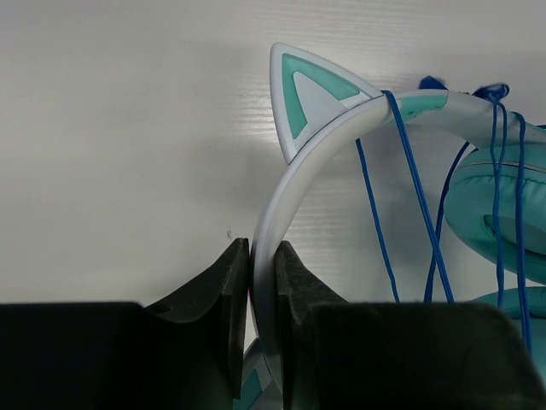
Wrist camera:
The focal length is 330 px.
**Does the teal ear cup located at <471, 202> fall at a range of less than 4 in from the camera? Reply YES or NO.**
NO.

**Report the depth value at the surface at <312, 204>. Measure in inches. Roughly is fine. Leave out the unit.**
9

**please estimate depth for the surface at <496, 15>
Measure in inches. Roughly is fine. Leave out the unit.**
10

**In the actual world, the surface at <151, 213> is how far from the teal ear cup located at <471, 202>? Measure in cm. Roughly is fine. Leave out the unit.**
18

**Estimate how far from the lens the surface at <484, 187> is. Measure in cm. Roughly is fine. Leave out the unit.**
15

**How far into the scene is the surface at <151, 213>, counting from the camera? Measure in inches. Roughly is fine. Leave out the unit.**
8

